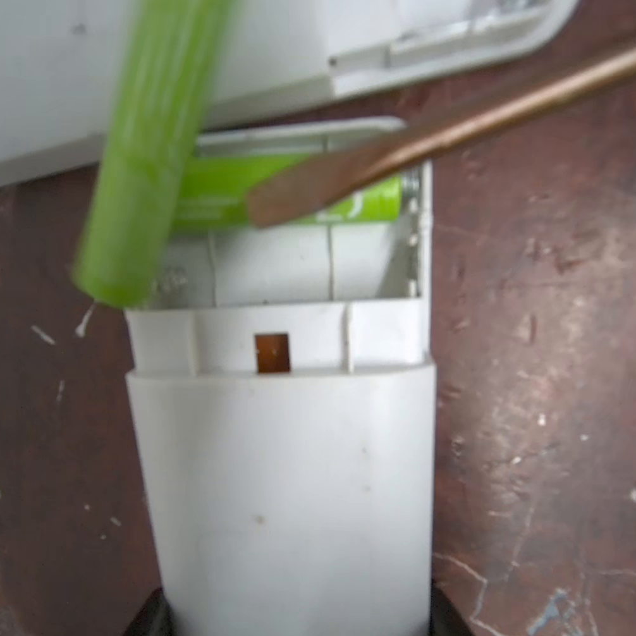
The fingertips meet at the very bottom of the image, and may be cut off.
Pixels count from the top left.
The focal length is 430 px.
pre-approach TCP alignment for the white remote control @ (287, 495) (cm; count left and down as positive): [+0.3, -3.7]
